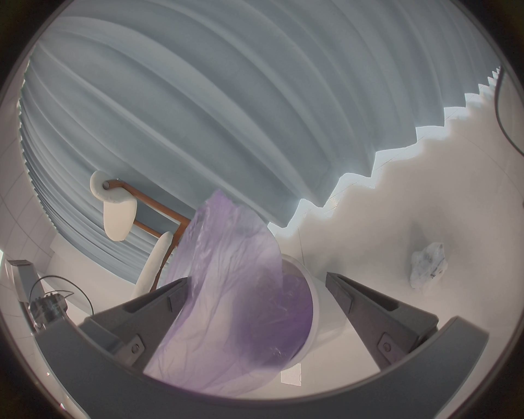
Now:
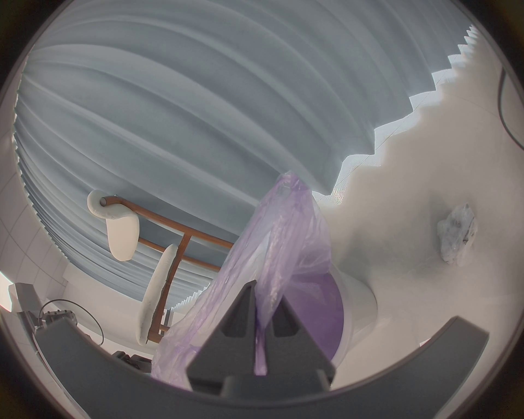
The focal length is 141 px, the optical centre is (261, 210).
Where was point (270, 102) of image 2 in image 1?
[280, 113]
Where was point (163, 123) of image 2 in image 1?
[174, 115]
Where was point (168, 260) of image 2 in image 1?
[164, 248]
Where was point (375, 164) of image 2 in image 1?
[370, 186]
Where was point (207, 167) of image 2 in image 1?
[211, 164]
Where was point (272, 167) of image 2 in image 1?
[272, 172]
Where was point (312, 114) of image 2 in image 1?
[319, 130]
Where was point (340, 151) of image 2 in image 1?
[339, 167]
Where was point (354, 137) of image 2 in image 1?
[354, 157]
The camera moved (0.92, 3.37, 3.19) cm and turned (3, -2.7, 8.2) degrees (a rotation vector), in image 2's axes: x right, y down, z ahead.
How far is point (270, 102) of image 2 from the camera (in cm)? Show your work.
In image 1: (280, 113)
Lens distortion: too large to triangulate
Depth ~ 32.6 cm
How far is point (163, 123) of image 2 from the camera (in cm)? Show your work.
In image 1: (174, 115)
Lens distortion: too large to triangulate
Depth ~ 33.5 cm
